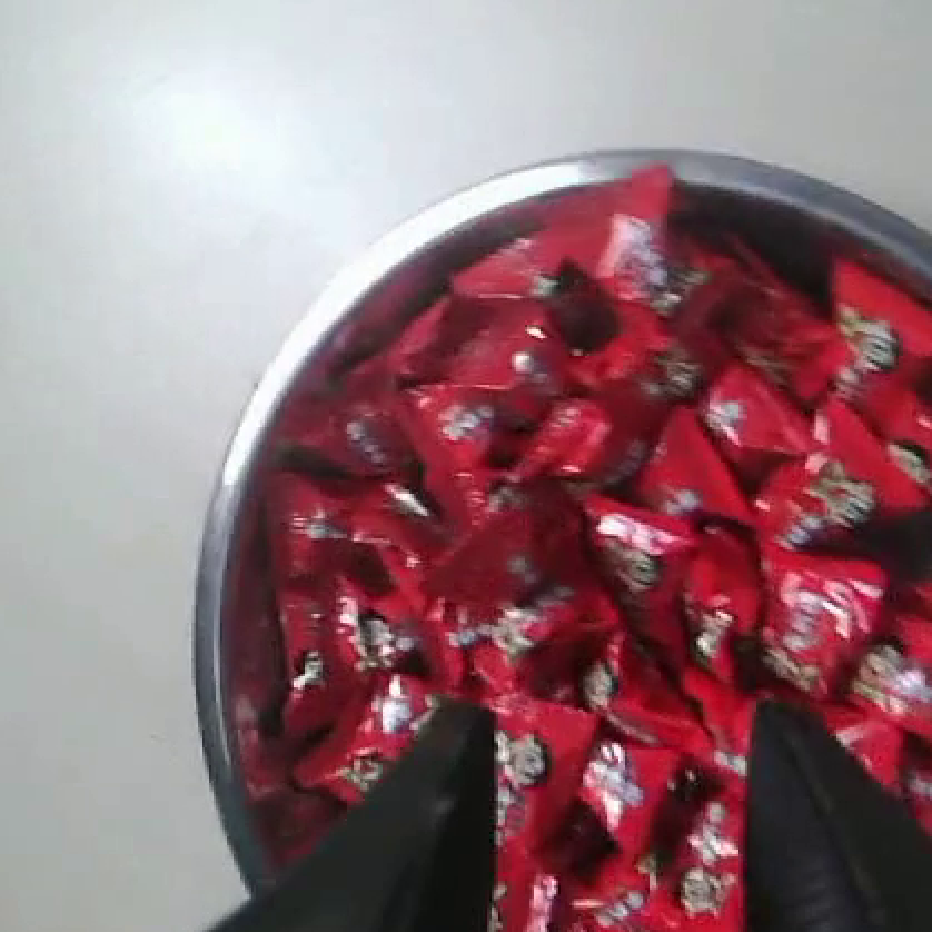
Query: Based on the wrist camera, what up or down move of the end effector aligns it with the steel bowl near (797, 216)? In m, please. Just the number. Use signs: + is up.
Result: 0.045
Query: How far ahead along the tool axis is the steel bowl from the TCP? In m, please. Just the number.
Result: 0.135
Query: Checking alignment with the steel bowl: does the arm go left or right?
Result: right
